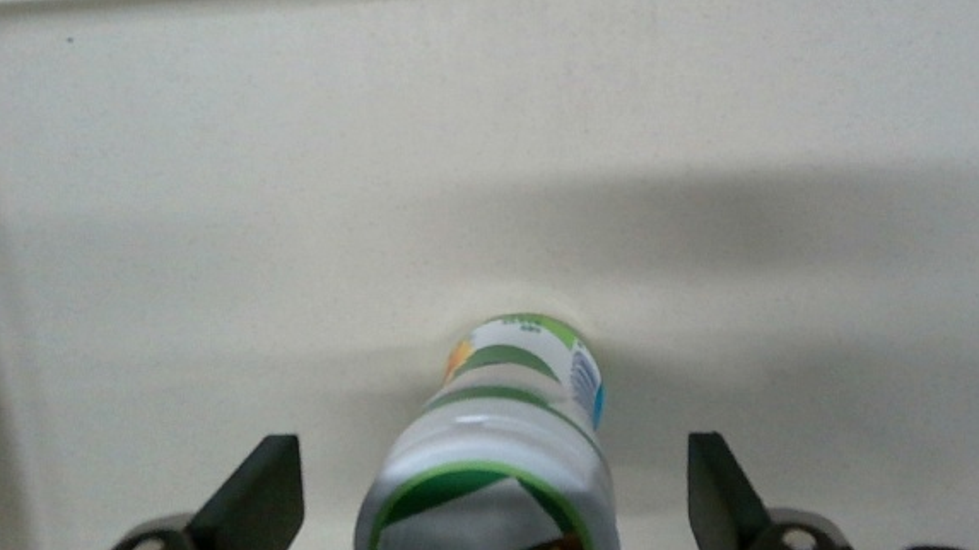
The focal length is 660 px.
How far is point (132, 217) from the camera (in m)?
0.215
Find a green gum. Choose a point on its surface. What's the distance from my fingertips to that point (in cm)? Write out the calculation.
Where the fingertips would meet: pixel (498, 439), depth: about 15.5 cm
Green gum: pixel (491, 501), depth: about 12.2 cm
Ahead = object depth - fingertip depth = 12.2 - 15.5 = -3.3 cm
Right of the fingertips: about 0.1 cm
Down from the fingertips: about 0.0 cm
Straight-line distance = sqrt(ahead^2 + right^2 + down^2) = sqrt((-3.3)^2 + 0.1^2 + 0.0^2) = 3.3 cm
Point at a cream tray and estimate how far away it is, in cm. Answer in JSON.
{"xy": [754, 144], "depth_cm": 19.7}
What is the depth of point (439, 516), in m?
0.123
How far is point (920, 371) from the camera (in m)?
0.204
